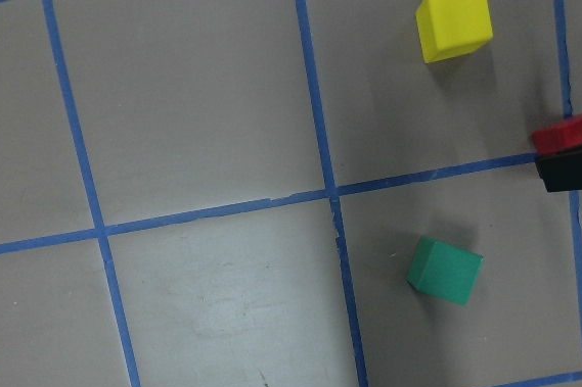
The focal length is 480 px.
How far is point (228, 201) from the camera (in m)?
0.482
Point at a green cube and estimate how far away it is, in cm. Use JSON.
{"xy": [444, 271], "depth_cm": 44.6}
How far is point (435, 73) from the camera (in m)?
0.458
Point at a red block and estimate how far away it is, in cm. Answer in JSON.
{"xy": [576, 130], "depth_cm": 42.3}
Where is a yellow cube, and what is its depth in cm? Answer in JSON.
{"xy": [453, 26], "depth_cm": 41.3}
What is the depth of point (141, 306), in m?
0.504
